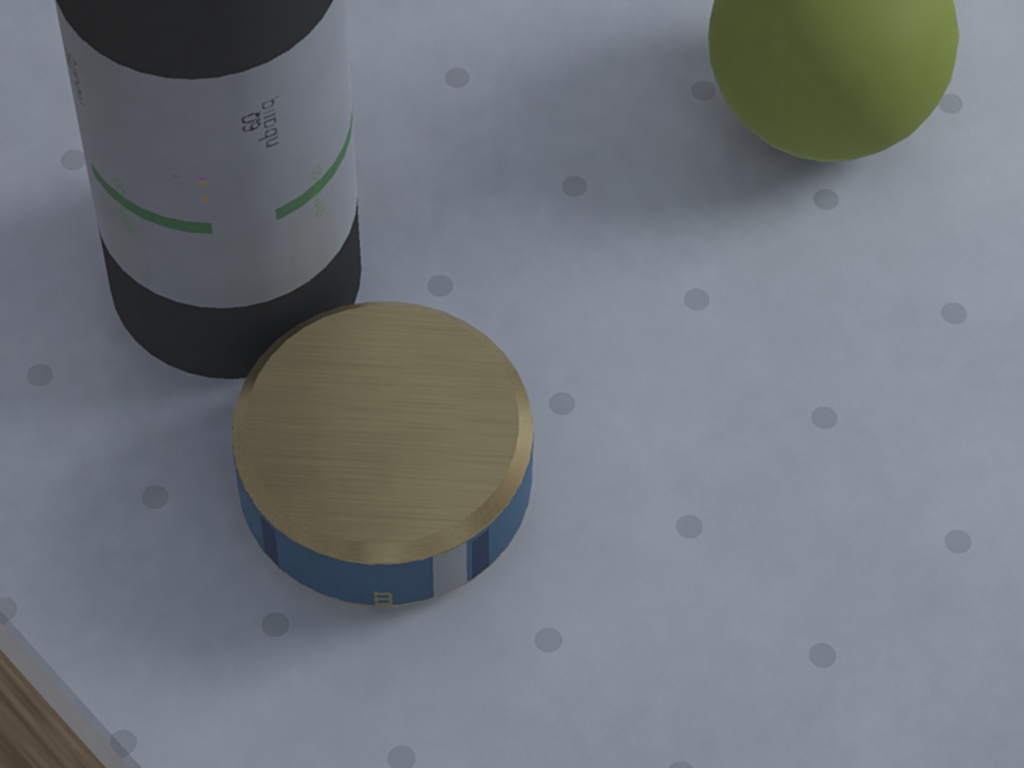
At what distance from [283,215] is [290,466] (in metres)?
0.070

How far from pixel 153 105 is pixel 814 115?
0.704 feet

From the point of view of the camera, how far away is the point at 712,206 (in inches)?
37.67

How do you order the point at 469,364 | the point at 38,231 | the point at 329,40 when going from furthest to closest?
the point at 38,231 > the point at 469,364 > the point at 329,40

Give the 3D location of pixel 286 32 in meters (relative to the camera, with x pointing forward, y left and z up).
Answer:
(0.793, 0.057, 0.089)

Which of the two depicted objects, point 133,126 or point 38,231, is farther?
point 38,231

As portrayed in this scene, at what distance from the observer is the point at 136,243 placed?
2.866ft

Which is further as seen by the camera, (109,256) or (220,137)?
(109,256)

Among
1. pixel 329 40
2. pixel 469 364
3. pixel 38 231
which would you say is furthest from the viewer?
pixel 38 231

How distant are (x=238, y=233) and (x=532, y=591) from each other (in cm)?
13.3

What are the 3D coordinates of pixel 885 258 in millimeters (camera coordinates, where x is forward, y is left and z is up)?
(948, -113, 38)

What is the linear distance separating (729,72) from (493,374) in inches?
4.86

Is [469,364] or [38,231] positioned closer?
[469,364]

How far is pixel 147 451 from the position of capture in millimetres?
911

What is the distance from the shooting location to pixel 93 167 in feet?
2.826

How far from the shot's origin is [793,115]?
92.3 cm

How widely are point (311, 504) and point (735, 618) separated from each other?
12.5cm

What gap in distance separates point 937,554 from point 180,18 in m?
0.276

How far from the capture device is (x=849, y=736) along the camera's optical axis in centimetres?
86.8

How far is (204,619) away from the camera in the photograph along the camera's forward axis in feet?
2.900

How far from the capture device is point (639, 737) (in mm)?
867

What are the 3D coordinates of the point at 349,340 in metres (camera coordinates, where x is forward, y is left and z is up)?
(0.890, 0.046, 0.012)

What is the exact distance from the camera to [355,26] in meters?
0.990
